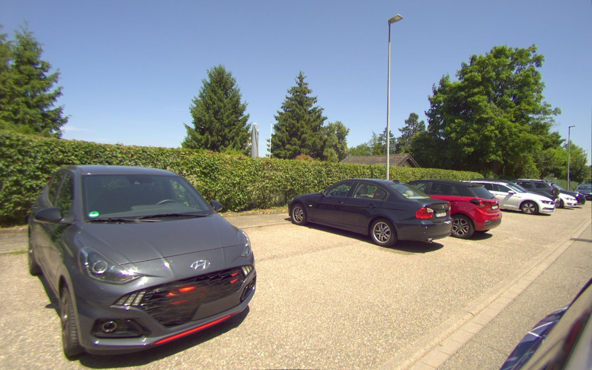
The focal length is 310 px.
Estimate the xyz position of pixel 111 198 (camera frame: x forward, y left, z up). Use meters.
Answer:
(3.93, 2.31, -0.21)

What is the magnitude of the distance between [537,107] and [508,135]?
10.7 feet

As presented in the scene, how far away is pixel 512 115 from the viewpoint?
2834 cm

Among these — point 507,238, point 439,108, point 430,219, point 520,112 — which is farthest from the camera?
point 439,108

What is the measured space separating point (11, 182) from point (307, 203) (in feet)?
21.6

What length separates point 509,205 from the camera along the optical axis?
15.3 metres

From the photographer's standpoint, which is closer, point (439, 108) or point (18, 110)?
point (18, 110)

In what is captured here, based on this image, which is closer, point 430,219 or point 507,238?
point 430,219

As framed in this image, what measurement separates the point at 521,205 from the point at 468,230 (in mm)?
9605

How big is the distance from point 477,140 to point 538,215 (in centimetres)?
1836

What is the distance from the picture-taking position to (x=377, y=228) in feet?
22.3

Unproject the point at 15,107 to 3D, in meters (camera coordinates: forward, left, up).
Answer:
(18.32, 16.56, 4.26)

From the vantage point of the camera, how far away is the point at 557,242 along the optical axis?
811 cm

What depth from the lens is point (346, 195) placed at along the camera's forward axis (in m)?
7.54

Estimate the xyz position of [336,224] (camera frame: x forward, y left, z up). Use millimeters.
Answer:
(7668, -1118, -1048)

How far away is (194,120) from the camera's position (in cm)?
3181

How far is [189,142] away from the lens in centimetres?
3117

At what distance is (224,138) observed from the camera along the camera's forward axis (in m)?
31.9

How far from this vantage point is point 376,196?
26.0 ft

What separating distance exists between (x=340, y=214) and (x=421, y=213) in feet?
6.75

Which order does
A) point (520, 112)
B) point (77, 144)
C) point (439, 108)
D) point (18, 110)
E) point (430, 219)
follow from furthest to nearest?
point (439, 108) → point (520, 112) → point (18, 110) → point (77, 144) → point (430, 219)

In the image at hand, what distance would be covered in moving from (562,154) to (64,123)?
273ft

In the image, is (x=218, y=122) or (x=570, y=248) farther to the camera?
(x=218, y=122)
